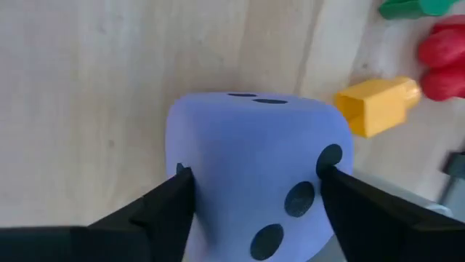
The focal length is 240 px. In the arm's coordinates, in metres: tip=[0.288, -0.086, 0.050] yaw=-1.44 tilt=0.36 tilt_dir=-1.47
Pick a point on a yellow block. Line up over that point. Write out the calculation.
Yellow block: at (373, 102)
Going straight down, the gripper lands at: (256, 174)
Offset right in the image ≈ 0.093 m
Offset up in the image ≈ 0.021 m
Image right, in the arm's axes = (cos(yaw), sin(yaw)) = (cos(-1.44), sin(-1.44)) = (0.130, -0.991)
Image up, in the arm's axes = (-sin(yaw), cos(yaw)) = (0.991, 0.130)
Move = offset right · image right + offset up · image up = 0.093 · (0.130, -0.991) + 0.021 · (0.991, 0.130) = (0.033, -0.089) m
Goal = tip + move = (0.288, -0.086) + (0.033, -0.089) = (0.321, -0.175) m
Distance to move = √(0.033² + (-0.089)²) = 0.095 m
Already lined up (within 0.02 m)? 0.095 ≥ 0.02, so no
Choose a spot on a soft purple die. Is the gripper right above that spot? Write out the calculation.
Soft purple die: at (252, 138)
Going straight down, the gripper lands at: (256, 174)
Offset right in the image ≈ -0.012 m
Offset up in the image ≈ 0.027 m
Image right, in the arm's axes = (cos(yaw), sin(yaw)) = (cos(-1.44), sin(-1.44)) = (0.130, -0.991)
Image up, in the arm's axes = (-sin(yaw), cos(yaw)) = (0.991, 0.130)
Move = offset right · image right + offset up · image up = -0.012 · (0.130, -0.991) + 0.027 · (0.991, 0.130) = (0.025, 0.015) m
Goal = tip + move = (0.288, -0.086) + (0.025, 0.015) = (0.313, -0.071) m
Distance to move = √(0.025² + 0.015²) = 0.029 m
Lined up (within 0.02 m)? 0.029 ≥ 0.02, so no
